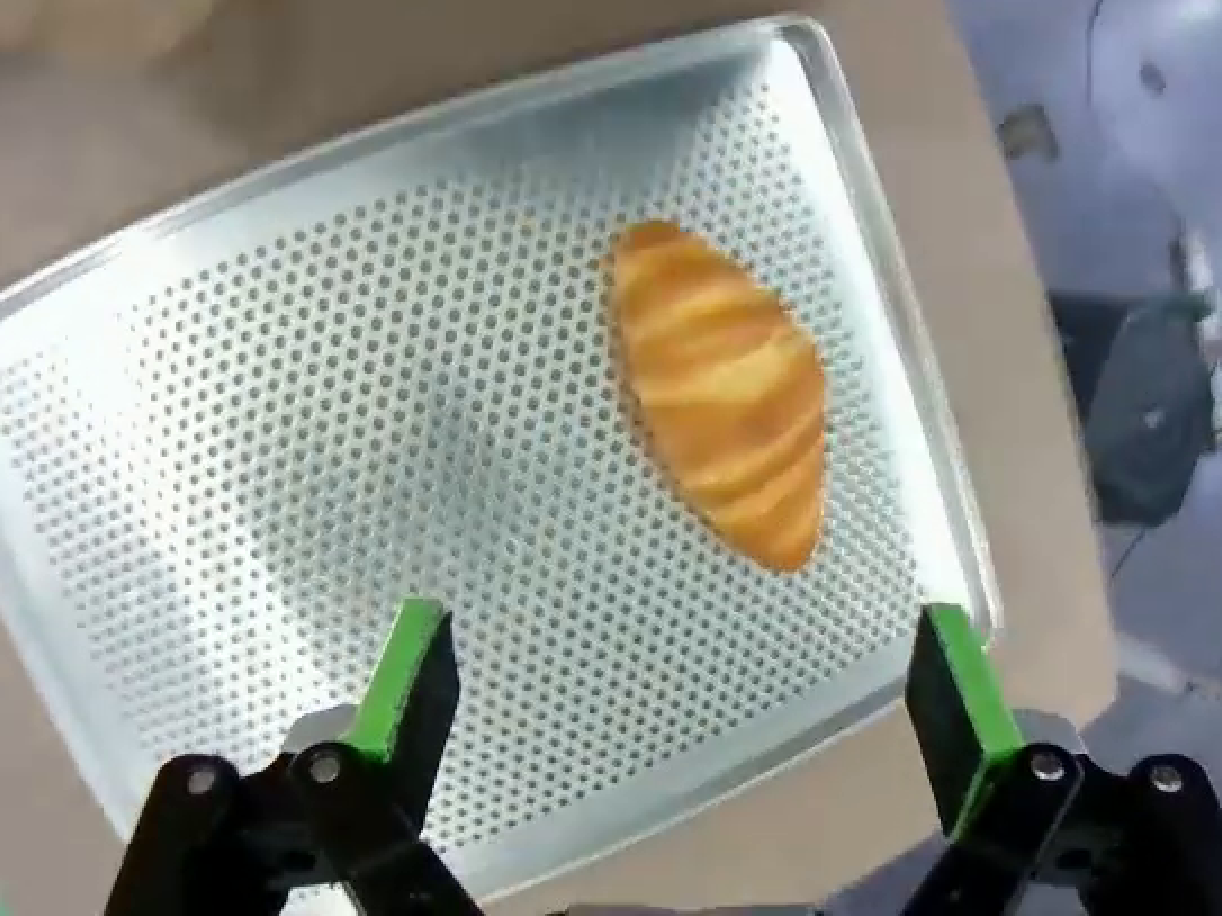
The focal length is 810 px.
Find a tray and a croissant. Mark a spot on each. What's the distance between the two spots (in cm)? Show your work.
Tray: pixel (300, 419), depth ≈ 28.0 cm
Croissant: pixel (721, 392), depth ≈ 27.6 cm
Offset across the image ≈ 15.5 cm
Depth offset = 28.0 - 27.6 = 0.4 cm
Straight-line distance = √(offset across the image² + depth offset²) = √(15.5² + 0.4²) = 15.5 cm
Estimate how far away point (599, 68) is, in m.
0.300
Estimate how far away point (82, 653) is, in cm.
25.3
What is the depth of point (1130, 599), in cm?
157.5
